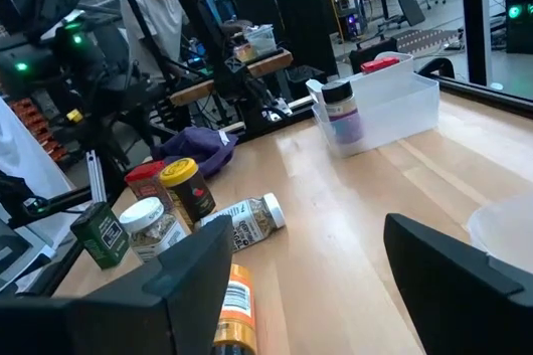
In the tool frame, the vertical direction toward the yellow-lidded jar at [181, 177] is down.
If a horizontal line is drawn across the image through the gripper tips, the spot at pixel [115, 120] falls above it.
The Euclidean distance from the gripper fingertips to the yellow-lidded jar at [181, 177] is 32.6 cm.
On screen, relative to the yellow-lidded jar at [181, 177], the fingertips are lower.
